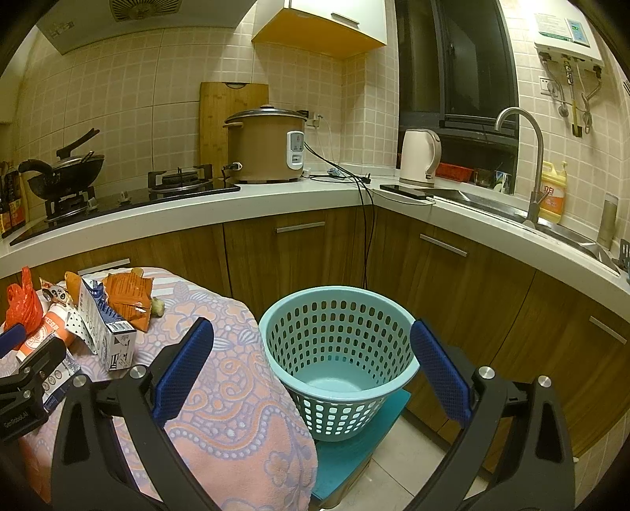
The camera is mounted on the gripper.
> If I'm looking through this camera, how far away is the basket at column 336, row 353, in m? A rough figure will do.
0.54m
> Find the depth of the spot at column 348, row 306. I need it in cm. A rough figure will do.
49cm
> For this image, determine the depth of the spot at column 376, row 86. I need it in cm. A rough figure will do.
101cm
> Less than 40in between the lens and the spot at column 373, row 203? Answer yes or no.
yes
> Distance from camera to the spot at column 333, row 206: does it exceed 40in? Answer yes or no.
no
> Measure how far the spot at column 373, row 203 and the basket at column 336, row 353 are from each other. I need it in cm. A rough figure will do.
44cm
